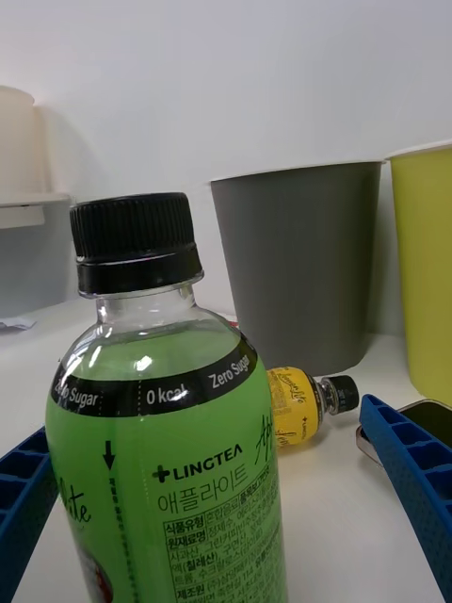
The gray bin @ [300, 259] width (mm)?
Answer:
168 millimeters
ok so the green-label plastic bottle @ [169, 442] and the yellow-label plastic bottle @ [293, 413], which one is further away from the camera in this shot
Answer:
The yellow-label plastic bottle
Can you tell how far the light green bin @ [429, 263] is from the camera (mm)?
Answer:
313 millimeters
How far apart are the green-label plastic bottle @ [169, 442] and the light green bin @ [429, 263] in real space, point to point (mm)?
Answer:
296 millimeters
